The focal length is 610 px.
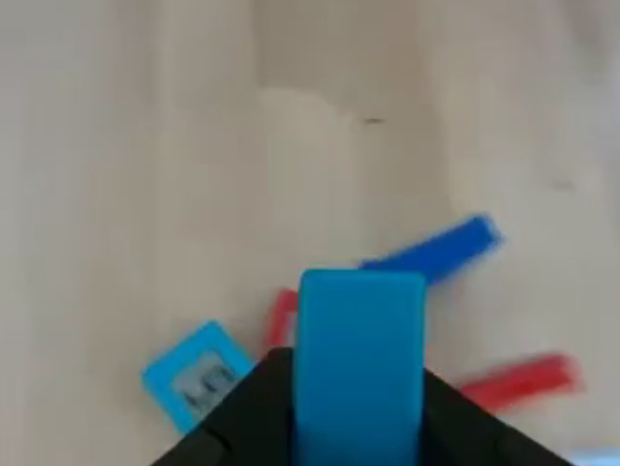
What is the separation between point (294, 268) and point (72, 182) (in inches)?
4.03

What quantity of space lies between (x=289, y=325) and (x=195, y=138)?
10.0 centimetres

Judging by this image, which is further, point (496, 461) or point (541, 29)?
point (541, 29)

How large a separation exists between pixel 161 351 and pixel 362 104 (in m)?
0.160

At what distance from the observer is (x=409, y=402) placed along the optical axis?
78 mm

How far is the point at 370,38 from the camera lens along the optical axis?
1.096ft

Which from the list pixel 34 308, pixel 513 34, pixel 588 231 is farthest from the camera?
pixel 513 34

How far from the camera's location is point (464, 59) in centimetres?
34.5

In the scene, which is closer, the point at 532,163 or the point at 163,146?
the point at 163,146

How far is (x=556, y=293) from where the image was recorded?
0.298 metres

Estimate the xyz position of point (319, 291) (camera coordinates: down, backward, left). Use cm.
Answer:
(0.8, -8.0, -0.1)

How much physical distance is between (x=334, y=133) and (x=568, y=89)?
0.487 ft

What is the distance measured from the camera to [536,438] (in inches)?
10.42

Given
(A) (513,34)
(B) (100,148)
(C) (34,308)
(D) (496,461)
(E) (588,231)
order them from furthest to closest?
(A) (513,34), (E) (588,231), (B) (100,148), (C) (34,308), (D) (496,461)

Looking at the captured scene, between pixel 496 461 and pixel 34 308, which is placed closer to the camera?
pixel 496 461

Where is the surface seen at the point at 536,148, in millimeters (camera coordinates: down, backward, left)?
(-44, -333, -119)

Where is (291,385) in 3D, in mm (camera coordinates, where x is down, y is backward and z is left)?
(22, -86, 3)

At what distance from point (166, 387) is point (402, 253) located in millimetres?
104

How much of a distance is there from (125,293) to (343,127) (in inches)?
5.29

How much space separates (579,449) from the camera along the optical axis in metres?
0.268

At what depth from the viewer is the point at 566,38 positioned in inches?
14.74

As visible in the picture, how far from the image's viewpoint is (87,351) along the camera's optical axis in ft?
0.753

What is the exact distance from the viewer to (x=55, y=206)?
0.820 ft
